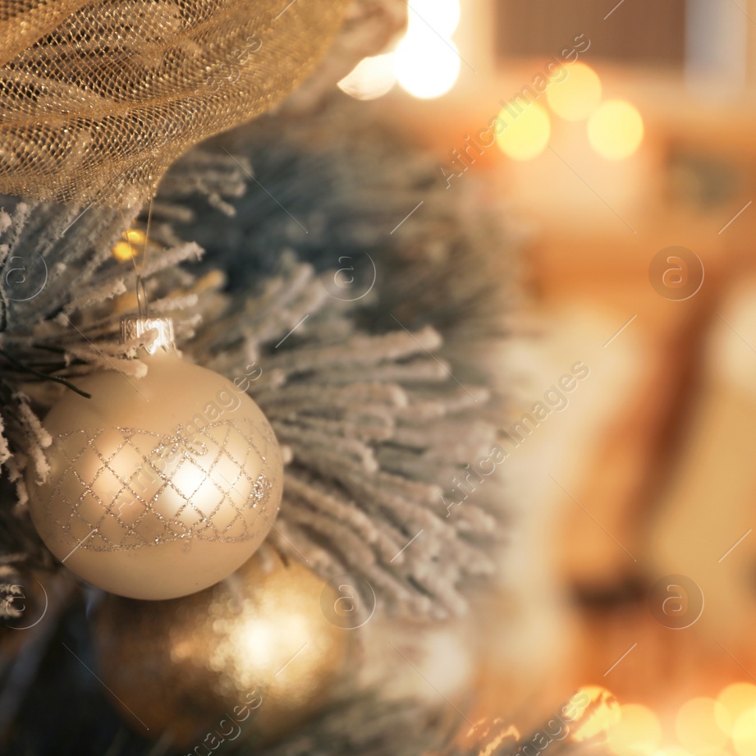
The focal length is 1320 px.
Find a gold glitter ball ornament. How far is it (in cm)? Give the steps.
Position in the image: (157, 475)
Edges: (104, 588), (203, 368)
Size in the image = sqrt((203 - 104)**2 + (588 - 368)**2) = 241 px
Physical size ~ 6.0 cm
Depth = focal length * physical size / size in the image = 1320 * 6.0 / 241 = 32.9 cm
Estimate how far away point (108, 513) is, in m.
0.324
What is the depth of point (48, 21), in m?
0.311
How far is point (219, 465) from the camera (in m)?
0.327
